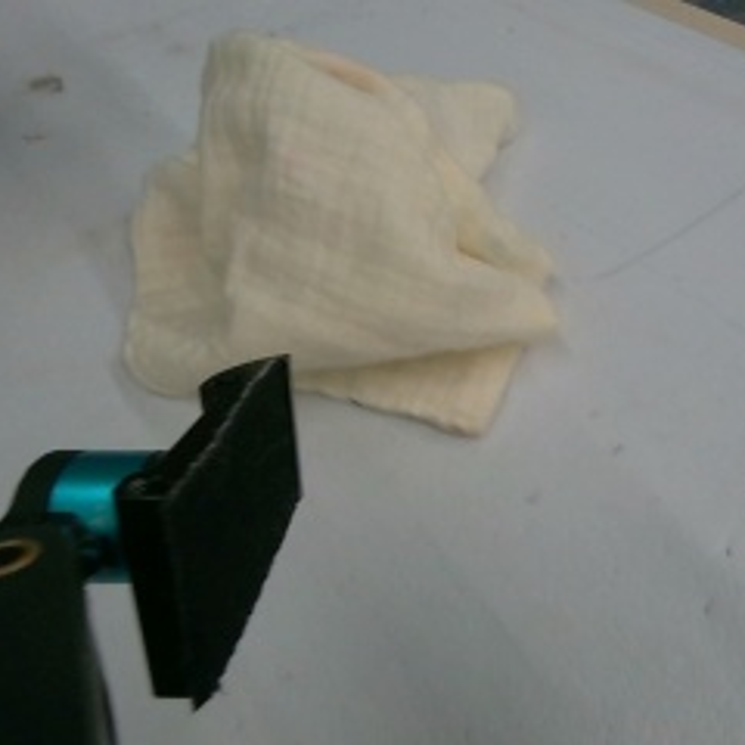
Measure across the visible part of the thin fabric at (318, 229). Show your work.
Actual span ≈ 16.3 cm
Opposite edges: (139, 205), (549, 260)
Apparent span = √((549 − 139)² + (260 − 205)²) = 414 px
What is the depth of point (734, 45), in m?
0.405
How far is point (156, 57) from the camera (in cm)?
38.0
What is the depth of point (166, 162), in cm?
26.1
